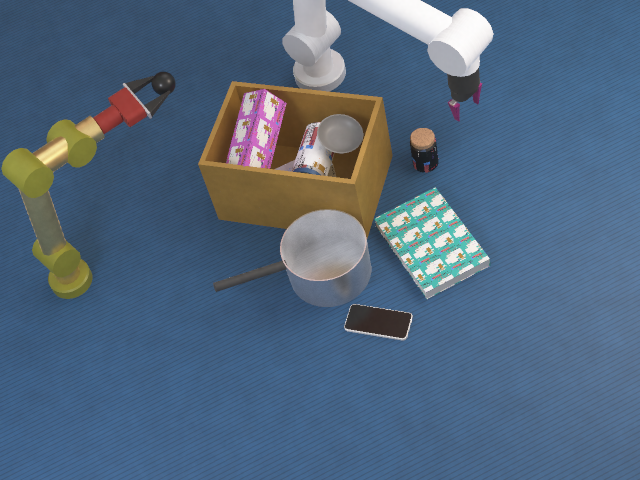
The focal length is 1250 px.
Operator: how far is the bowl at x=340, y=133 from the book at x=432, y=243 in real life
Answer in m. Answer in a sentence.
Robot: The straight-line distance between the book at x=432, y=243 and the bowl at x=340, y=133 is 0.34 m.
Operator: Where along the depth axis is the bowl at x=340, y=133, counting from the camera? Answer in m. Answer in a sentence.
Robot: The bowl at x=340, y=133 lies at roughly 2.99 m from the camera.
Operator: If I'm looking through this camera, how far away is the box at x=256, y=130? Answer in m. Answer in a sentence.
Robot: The depth of the box at x=256, y=130 is 2.93 m.
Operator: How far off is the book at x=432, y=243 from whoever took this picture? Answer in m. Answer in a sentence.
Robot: The book at x=432, y=243 is at a depth of 2.92 m.
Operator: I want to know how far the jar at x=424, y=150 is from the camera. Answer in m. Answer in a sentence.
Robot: The jar at x=424, y=150 has a depth from the camera of 3.01 m.
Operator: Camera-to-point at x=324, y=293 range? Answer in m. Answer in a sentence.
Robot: The distance between the lens and the point at x=324, y=293 is 2.85 m.
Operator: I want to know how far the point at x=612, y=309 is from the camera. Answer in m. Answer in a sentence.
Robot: As far as I can tell, the point at x=612, y=309 is 2.78 m from the camera.
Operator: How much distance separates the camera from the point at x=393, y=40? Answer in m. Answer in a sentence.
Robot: The point at x=393, y=40 sits 3.35 m from the camera.
